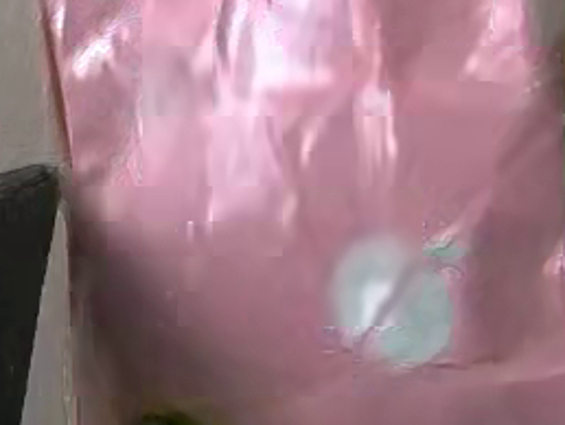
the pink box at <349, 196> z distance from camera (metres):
0.07
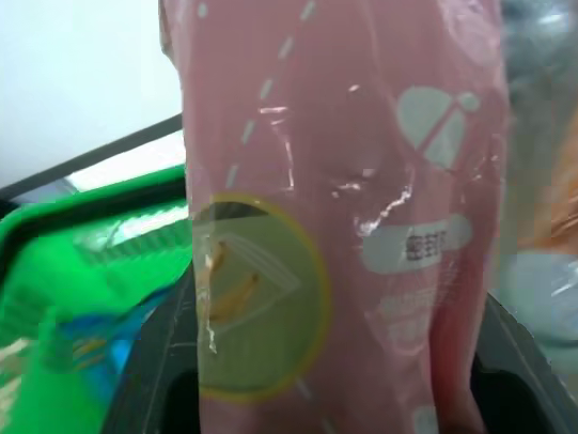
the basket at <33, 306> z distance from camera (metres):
0.36
